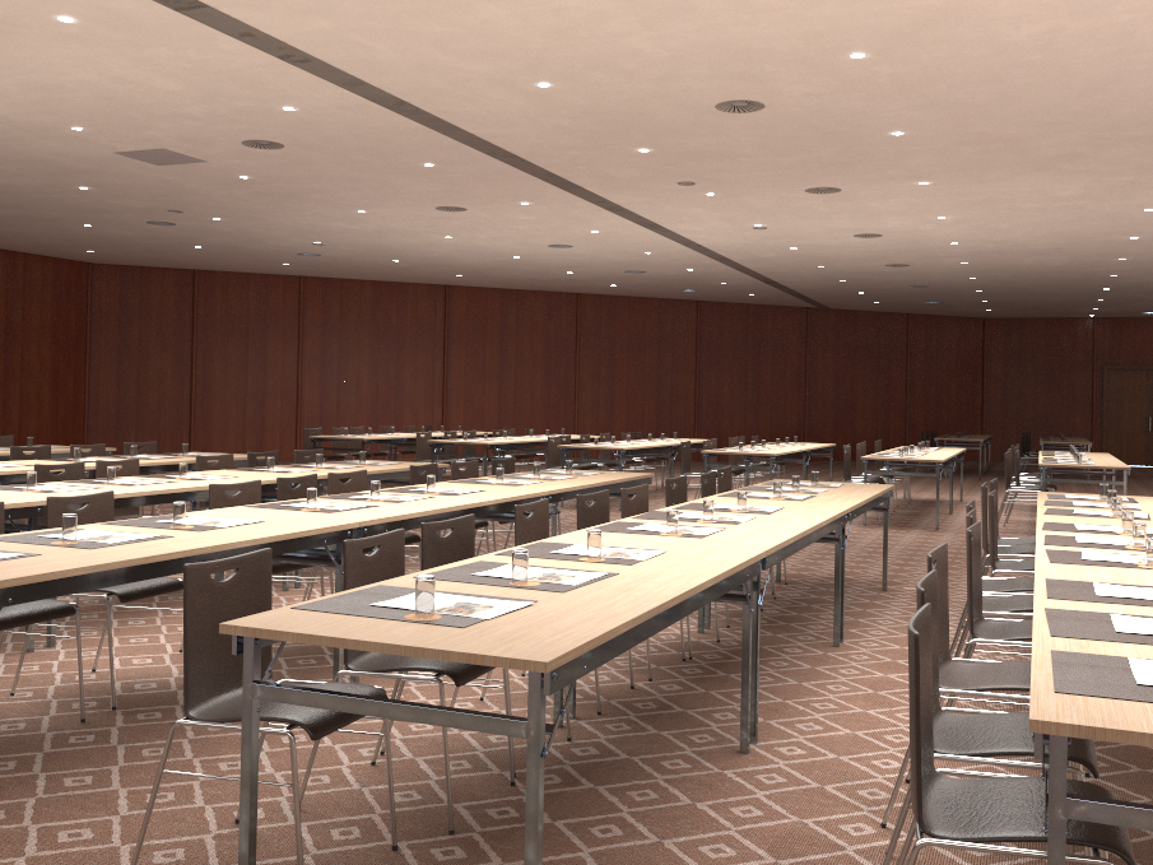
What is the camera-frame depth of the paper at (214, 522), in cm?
533.5
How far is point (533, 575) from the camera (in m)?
3.937
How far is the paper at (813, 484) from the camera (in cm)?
876.8
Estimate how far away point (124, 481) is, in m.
7.564
